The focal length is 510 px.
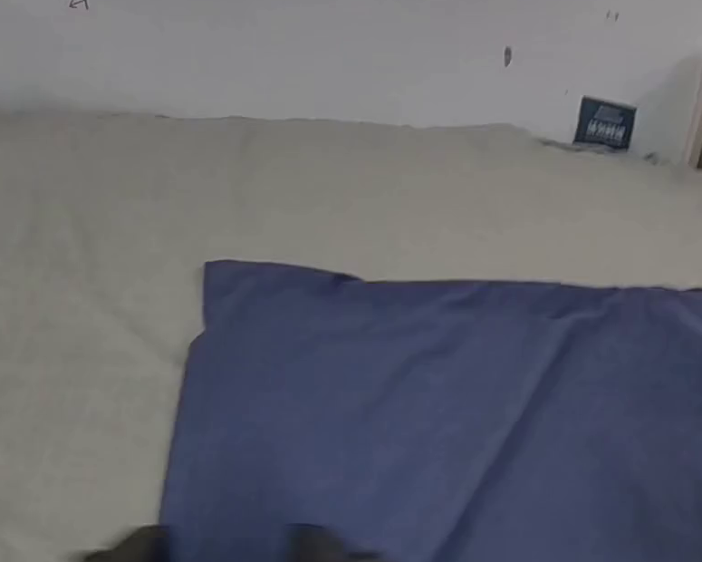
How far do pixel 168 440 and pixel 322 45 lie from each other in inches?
38.41

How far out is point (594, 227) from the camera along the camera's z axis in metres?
0.70

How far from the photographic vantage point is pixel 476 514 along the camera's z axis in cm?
29.9

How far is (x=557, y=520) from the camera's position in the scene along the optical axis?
0.30 meters

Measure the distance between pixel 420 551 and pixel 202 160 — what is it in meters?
0.64

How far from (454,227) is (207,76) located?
725mm

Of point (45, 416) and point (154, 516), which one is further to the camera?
point (45, 416)

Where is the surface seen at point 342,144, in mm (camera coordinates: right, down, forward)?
(-9, -240, 892)

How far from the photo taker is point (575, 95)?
117.6cm

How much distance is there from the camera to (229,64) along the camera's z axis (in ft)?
3.46

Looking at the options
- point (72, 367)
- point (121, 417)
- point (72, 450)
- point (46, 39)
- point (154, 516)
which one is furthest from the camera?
point (46, 39)

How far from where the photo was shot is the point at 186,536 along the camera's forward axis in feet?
0.83

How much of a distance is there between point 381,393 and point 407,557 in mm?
131

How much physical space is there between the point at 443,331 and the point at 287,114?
0.83 metres

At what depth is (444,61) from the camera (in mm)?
1108

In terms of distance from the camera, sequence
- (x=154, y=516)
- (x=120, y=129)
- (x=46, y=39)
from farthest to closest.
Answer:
(x=46, y=39), (x=120, y=129), (x=154, y=516)

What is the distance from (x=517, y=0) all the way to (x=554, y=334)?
3.044 ft

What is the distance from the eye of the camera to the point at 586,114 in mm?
1200

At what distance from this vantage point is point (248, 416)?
33.9 centimetres

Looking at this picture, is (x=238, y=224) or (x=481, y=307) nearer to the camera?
(x=481, y=307)

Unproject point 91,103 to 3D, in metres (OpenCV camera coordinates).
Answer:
(-0.586, -0.428, 1.050)

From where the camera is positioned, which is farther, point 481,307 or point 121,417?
point 481,307

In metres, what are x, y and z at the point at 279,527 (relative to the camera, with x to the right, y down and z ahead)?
(-0.036, 0.141, 0.272)
